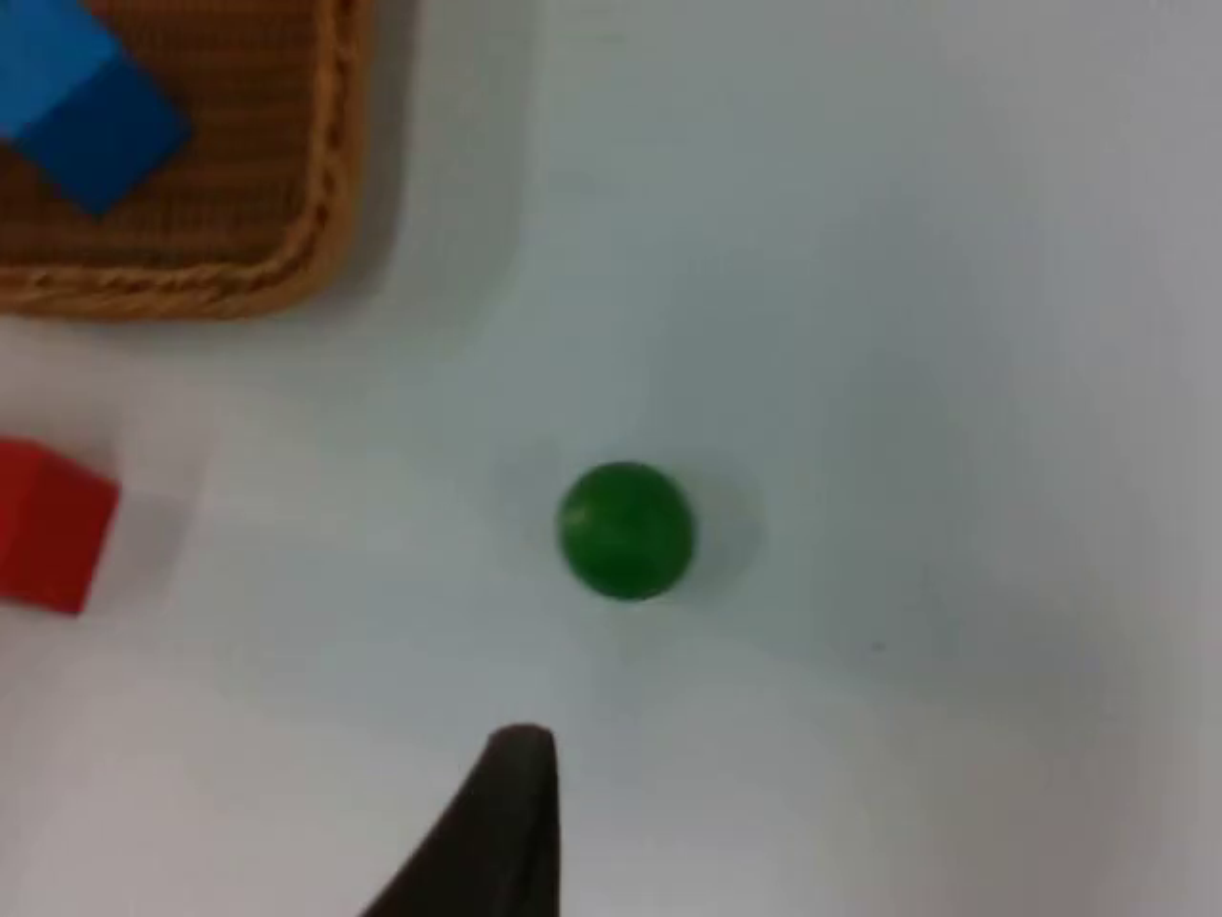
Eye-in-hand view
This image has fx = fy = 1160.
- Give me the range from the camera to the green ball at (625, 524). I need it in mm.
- 345 mm
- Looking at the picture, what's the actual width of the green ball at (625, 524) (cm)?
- 4.1 cm
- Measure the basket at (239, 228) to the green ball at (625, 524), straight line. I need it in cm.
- 18.8 cm
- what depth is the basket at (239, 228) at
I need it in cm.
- 42.0 cm
